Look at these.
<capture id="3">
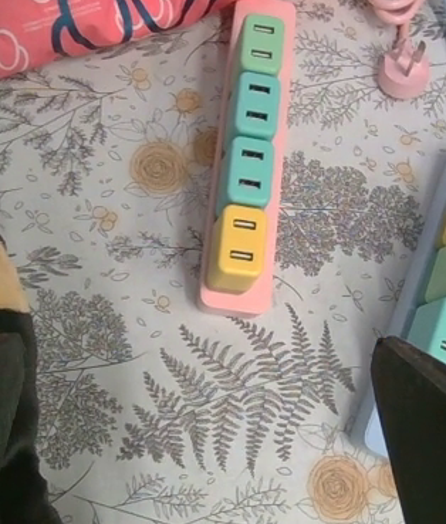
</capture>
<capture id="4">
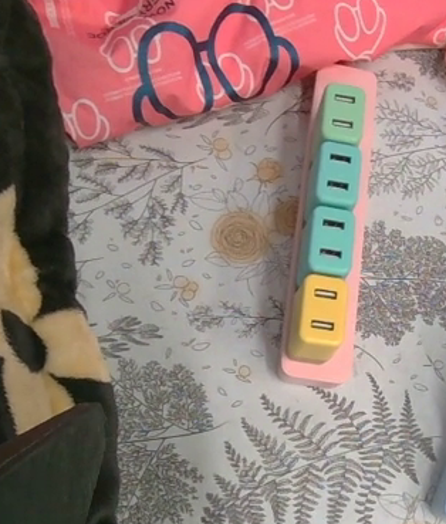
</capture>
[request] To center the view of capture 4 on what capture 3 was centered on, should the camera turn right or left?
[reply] Right.
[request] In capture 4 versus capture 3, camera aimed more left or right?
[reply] Left.
